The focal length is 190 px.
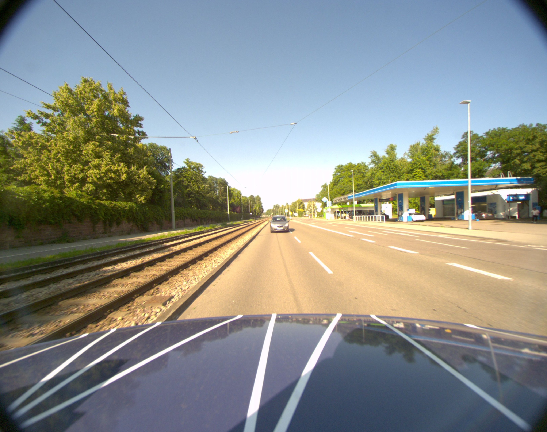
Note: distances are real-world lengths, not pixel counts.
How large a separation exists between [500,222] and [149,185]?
41.7 meters

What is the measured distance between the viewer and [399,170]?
170 feet

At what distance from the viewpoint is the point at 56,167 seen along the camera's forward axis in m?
16.1

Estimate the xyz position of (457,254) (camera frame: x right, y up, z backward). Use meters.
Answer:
(7.23, -1.44, -7.59)

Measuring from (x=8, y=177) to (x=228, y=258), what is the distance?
24.0m

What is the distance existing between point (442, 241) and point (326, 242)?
674cm

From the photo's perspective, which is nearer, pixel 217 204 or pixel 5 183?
pixel 5 183

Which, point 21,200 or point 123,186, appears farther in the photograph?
point 123,186

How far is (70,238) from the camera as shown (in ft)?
42.8

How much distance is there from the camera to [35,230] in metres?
10.9

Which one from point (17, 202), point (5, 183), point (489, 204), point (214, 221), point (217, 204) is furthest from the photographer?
point (217, 204)

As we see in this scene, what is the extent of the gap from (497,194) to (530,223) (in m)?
11.0

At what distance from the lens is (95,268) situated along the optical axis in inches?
289

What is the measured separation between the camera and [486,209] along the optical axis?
3083 cm

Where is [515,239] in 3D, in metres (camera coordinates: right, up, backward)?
(13.93, -1.25, -11.11)

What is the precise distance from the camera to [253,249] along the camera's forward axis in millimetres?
9962

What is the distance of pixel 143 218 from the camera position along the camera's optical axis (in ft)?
65.3

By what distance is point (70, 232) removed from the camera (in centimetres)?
1300

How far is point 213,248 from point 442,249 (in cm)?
1132

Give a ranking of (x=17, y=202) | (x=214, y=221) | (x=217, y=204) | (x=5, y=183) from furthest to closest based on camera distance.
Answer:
(x=217, y=204) → (x=214, y=221) → (x=5, y=183) → (x=17, y=202)

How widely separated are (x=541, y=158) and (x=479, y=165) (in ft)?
36.2

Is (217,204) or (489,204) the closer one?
(489,204)

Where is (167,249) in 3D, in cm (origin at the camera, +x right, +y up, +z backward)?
(-595, -176, -1067)
